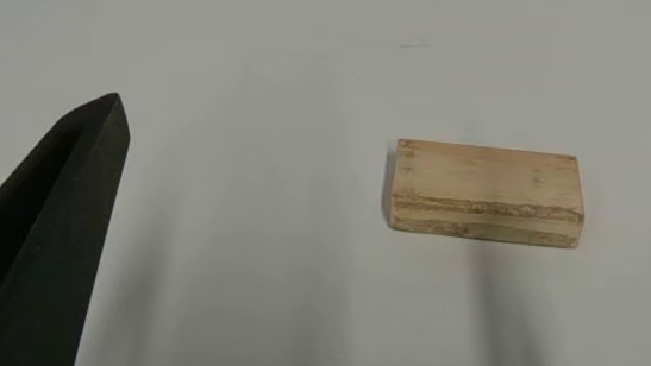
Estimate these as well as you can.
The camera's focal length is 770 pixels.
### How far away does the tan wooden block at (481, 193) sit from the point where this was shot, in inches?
~9.5 in

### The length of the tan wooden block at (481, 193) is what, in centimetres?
~6.0 cm

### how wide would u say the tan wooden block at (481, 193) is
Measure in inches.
~1.2 in

